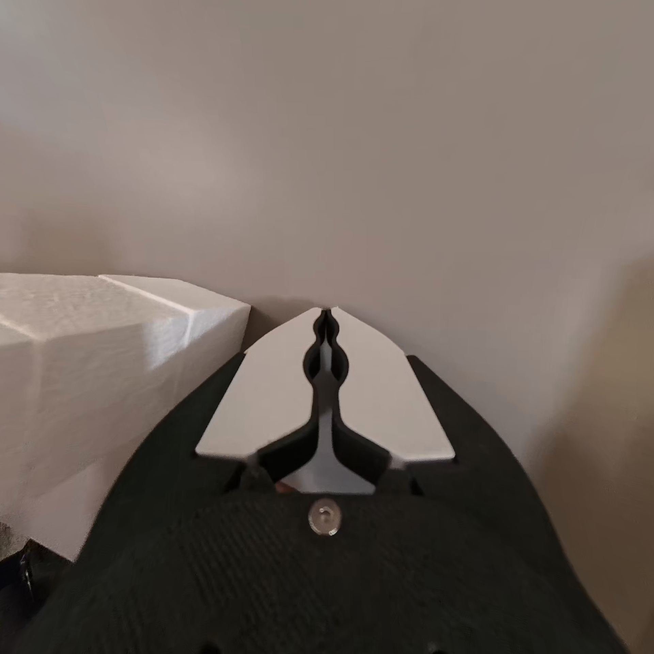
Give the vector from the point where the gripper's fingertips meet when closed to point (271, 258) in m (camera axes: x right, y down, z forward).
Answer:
(-0.030, -0.031, 0.005)

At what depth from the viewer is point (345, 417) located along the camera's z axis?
74 mm

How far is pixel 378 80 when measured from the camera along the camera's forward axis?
127mm

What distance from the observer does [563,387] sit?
128mm

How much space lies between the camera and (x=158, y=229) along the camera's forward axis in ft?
0.537

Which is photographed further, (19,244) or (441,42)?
(19,244)

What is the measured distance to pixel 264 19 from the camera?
0.441ft

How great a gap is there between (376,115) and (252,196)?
0.239 ft

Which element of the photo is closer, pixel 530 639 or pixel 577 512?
pixel 530 639

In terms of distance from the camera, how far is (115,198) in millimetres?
167

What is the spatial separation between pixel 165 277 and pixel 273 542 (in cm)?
16.4

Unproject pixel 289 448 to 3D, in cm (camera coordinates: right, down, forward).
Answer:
(-0.9, 3.0, 6.8)

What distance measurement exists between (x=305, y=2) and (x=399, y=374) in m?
0.177

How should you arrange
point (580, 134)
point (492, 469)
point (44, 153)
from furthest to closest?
point (44, 153) > point (580, 134) > point (492, 469)

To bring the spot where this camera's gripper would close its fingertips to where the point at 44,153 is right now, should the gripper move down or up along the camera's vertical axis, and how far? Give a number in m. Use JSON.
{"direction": "up", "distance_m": 0.103}

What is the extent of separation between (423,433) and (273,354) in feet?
0.178

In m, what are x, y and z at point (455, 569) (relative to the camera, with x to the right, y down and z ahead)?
(0.021, 0.039, 0.044)

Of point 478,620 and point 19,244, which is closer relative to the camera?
point 478,620

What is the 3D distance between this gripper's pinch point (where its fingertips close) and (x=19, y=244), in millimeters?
221

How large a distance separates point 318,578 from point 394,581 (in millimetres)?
12

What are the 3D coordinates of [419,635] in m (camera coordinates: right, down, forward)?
(0.013, 0.043, 0.038)

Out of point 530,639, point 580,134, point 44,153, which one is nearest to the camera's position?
point 530,639

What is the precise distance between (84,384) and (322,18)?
7.13 inches

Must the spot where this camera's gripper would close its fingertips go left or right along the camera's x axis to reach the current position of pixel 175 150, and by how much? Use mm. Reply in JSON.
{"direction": "left", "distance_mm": 85}

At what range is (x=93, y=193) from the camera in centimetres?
17.0

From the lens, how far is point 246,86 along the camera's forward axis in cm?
14.1

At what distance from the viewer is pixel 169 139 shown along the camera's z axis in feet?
0.506
